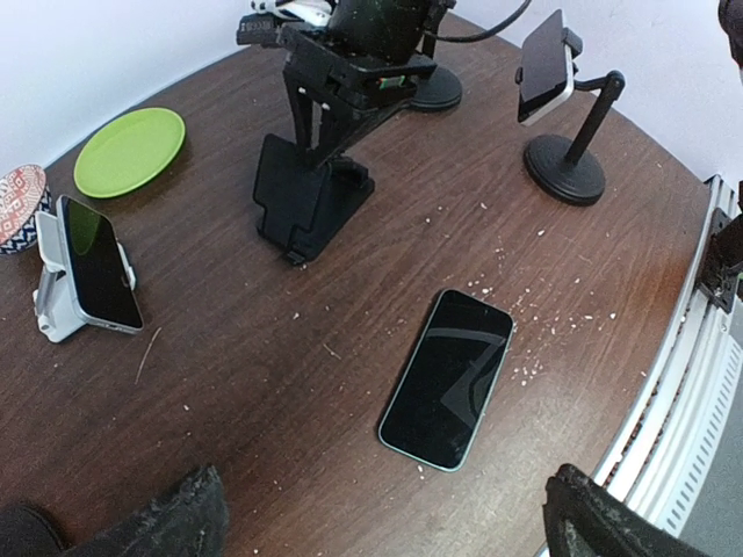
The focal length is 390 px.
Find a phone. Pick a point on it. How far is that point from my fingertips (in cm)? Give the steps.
Where the fingertips would meet: at (385, 492), depth ≈ 9.3 cm
Phone: at (432, 418), depth ≈ 29.0 cm
Forward = object depth - fingertip depth = 29.0 - 9.3 = 19.7 cm
Right of the fingertips ≈ 3.8 cm
Down from the fingertips ≈ 4.6 cm
Straight-line distance = √(forward² + right² + down²) = √(19.7² + 3.8² + 4.6²) = 20.6 cm
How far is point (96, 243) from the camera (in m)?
0.288
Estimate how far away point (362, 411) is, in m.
0.296
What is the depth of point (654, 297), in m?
0.371
